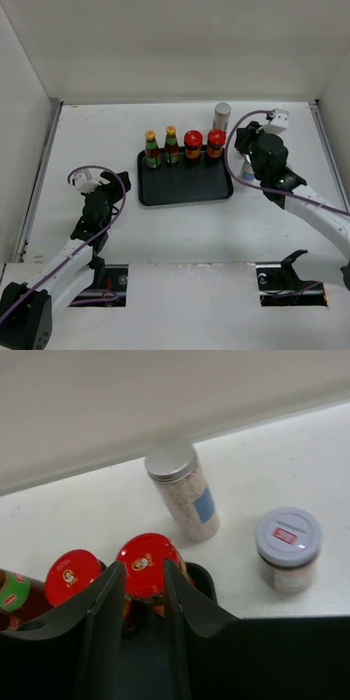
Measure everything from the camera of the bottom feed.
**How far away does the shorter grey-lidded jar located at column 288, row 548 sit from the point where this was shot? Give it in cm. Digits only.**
29.9

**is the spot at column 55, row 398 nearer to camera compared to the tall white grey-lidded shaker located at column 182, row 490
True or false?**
false

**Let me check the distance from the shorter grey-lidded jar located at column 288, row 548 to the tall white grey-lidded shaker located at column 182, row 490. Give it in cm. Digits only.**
12.6

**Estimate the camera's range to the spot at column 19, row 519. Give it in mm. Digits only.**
589

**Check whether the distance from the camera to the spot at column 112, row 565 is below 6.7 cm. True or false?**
false

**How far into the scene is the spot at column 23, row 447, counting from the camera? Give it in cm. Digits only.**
57.9

